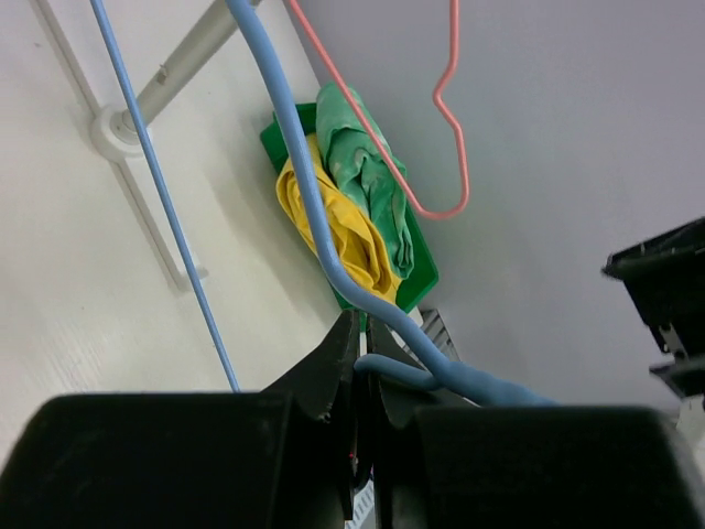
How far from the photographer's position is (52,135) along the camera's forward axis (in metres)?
0.421

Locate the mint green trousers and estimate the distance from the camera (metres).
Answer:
(369, 176), 0.553 metres

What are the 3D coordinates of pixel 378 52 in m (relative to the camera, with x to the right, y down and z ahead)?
(0.037, -0.386, 0.777)

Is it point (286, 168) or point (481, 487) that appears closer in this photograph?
point (481, 487)

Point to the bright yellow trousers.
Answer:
(335, 226)

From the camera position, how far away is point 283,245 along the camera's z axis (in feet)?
2.052

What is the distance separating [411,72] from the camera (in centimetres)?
76.0

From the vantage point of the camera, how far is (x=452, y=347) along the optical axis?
0.917m

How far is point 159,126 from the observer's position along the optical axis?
51.6cm

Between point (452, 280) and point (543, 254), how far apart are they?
0.604 feet

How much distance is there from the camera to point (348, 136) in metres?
0.530

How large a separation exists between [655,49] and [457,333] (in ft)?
1.904

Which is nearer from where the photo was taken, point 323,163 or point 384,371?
point 384,371

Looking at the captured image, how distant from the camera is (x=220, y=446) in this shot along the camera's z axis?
0.105 ft

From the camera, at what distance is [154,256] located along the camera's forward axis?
46.9cm

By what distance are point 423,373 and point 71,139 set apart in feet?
1.590

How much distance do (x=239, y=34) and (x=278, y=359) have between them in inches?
19.79

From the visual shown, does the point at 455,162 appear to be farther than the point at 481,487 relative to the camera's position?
Yes

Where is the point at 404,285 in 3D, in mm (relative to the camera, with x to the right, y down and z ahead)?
(87, 39, 804)
